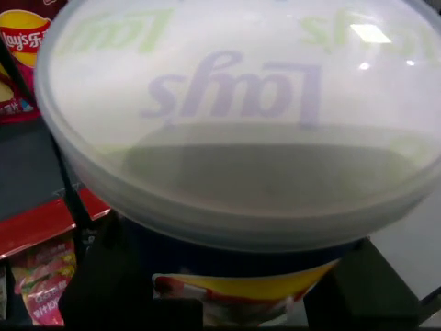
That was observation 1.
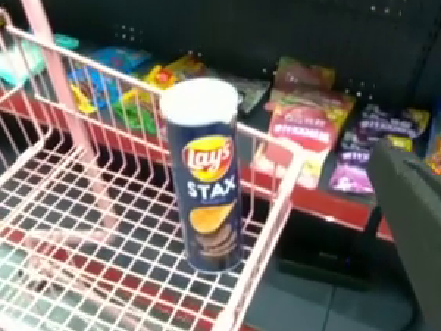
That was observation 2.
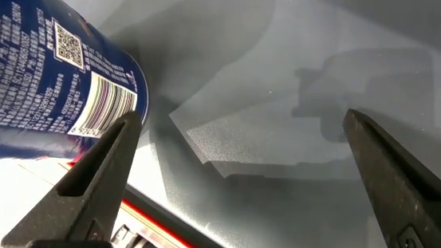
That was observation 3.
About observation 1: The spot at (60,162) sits 0.356 m from the camera.
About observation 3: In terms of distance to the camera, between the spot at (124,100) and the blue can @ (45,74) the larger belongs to the spot at (124,100).
